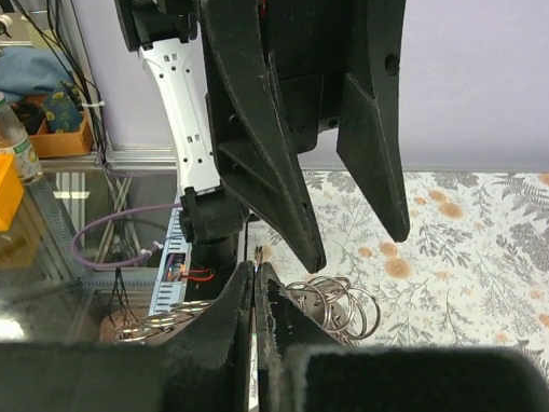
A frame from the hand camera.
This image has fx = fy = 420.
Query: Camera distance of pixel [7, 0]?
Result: About 64.9 cm
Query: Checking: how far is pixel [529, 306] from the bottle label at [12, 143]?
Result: About 86.8 cm
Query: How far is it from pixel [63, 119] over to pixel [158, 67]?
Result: About 45.2 cm
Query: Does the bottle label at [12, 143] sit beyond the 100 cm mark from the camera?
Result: No
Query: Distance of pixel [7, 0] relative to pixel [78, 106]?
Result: About 25.0 cm
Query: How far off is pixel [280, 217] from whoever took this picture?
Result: About 20.3 cm
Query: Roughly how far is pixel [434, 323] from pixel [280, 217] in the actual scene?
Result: About 46.3 cm
